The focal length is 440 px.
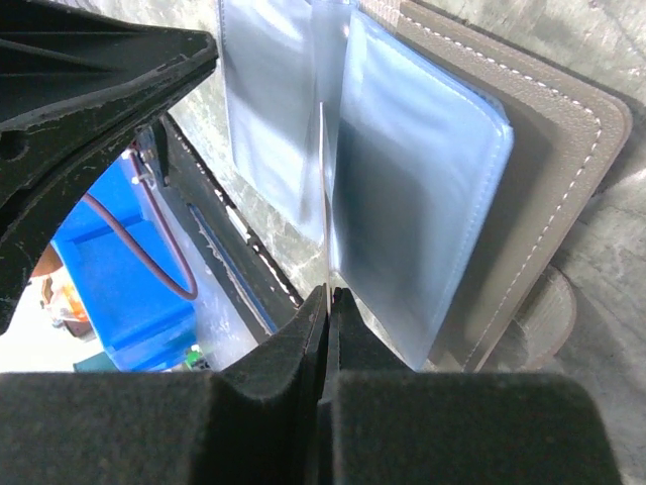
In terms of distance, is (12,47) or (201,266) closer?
(12,47)

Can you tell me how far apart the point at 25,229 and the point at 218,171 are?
0.521 ft

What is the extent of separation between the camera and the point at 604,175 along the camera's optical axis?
0.081 m

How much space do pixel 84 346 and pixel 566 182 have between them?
3324mm

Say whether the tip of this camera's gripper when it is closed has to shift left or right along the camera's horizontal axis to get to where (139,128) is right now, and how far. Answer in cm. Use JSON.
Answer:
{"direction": "left", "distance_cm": 6.7}

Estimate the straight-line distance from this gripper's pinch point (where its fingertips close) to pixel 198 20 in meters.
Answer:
0.159

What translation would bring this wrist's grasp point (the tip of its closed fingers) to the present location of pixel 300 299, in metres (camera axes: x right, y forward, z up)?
(-0.016, 0.107, -0.015)

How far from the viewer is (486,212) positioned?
0.328ft

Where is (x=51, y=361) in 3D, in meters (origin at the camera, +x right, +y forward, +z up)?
(-1.694, 2.831, -0.743)

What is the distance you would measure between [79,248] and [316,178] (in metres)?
0.495

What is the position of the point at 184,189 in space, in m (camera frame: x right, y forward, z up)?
(-0.116, 0.374, 0.045)

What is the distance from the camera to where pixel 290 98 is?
154mm

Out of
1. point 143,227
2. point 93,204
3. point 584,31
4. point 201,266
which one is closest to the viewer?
point 584,31

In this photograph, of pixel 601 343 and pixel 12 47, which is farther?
pixel 12 47

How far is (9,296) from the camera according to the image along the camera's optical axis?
13.5cm

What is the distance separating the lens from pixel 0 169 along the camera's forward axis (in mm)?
121

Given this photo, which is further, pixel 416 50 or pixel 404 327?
pixel 404 327

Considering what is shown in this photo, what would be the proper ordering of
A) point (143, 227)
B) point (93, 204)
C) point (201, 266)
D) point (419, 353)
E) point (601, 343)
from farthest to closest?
point (143, 227), point (201, 266), point (93, 204), point (419, 353), point (601, 343)

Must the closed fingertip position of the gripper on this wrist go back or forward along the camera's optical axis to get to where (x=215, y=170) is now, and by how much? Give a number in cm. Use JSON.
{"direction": "forward", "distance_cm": 14.4}

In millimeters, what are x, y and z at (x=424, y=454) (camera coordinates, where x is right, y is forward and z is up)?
(7, 29, -14)

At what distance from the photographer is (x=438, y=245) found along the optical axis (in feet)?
0.380

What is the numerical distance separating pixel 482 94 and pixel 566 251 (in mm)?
40

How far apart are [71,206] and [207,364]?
2.054ft

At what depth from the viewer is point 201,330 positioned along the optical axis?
0.619m

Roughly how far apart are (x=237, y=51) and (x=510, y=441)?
16.8cm

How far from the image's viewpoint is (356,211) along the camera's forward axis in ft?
0.482

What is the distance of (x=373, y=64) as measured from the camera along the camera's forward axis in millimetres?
115
